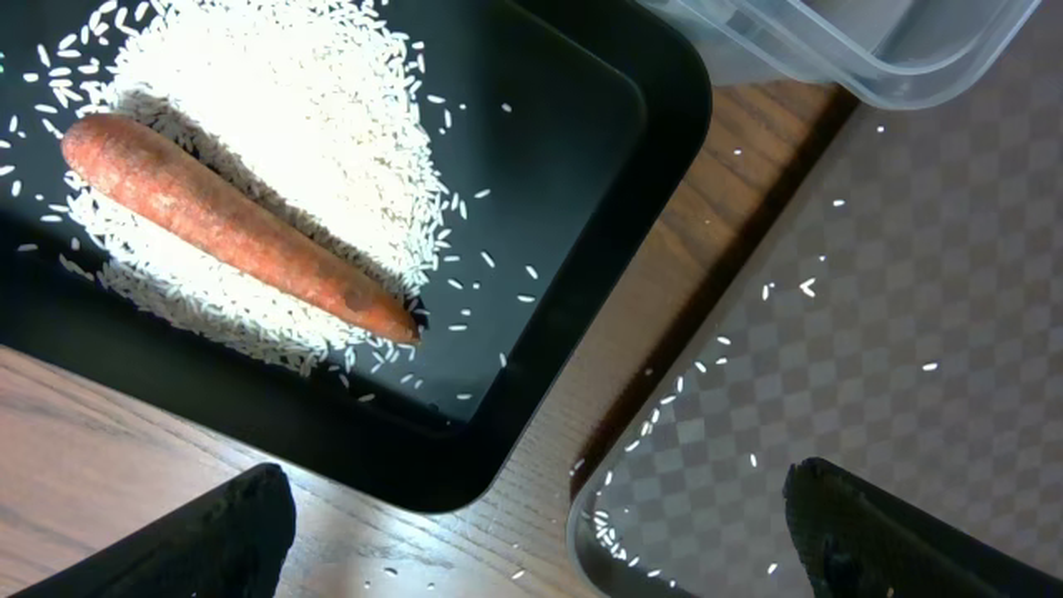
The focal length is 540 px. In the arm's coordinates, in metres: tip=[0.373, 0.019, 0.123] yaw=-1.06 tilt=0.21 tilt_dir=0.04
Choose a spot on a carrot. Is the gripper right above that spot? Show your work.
Carrot: at (142, 171)
Where the gripper would land: (501, 299)
Gap right in the picture ≈ -0.115 m
Gap up in the picture ≈ 0.051 m
Picture right, in the arm's axes = (cos(yaw), sin(yaw)) = (cos(-1.06), sin(-1.06)) = (0.489, -0.872)
Picture up, in the arm's axes = (-sin(yaw), cos(yaw)) = (0.872, 0.489)
Move = gap right * picture right + gap up * picture up = -0.115 * (0.489, -0.872) + 0.051 * (0.872, 0.489) = (-0.012, 0.125) m
Goal = tip + move = (0.373, 0.019) + (-0.012, 0.125) = (0.361, 0.144) m
Length of the move = sqrt((-0.012)^2 + 0.125^2) = 0.126 m
Lined up (within 0.02 m)? 0.126 >= 0.02, so no
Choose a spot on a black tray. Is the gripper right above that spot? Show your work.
Black tray: at (582, 158)
Where the gripper would land: (501, 299)
Gap right in the picture ≈ 0.030 m
Gap up in the picture ≈ 0.055 m
Picture right, in the arm's axes = (cos(yaw), sin(yaw)) = (cos(-1.06), sin(-1.06)) = (0.489, -0.872)
Picture up, in the arm's axes = (-sin(yaw), cos(yaw)) = (0.872, 0.489)
Move = gap right * picture right + gap up * picture up = 0.030 * (0.489, -0.872) + 0.055 * (0.872, 0.489) = (0.063, 0.001) m
Goal = tip + move = (0.373, 0.019) + (0.063, 0.001) = (0.436, 0.020) m
Length of the move = sqrt(0.063^2 + 0.001^2) = 0.063 m
Lined up (within 0.02 m)? 0.063 >= 0.02, so no
